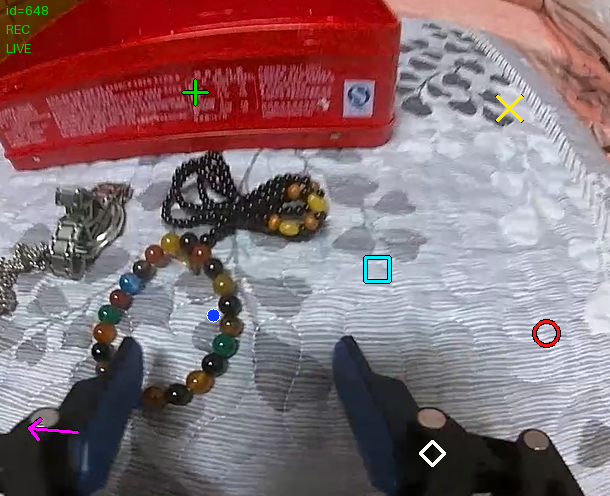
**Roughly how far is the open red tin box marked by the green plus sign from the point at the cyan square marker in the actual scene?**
Around 0.119 m.

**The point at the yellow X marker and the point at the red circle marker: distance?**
Around 0.177 m.

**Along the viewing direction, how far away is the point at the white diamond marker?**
Around 0.067 m.

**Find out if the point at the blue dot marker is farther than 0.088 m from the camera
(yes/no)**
Yes.

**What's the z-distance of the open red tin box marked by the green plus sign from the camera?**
Around 0.170 m.

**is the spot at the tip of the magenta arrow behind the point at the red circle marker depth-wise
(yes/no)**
No.

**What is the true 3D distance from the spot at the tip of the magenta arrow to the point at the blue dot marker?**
Around 0.083 m.

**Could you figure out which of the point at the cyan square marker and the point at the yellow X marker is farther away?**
The point at the yellow X marker.

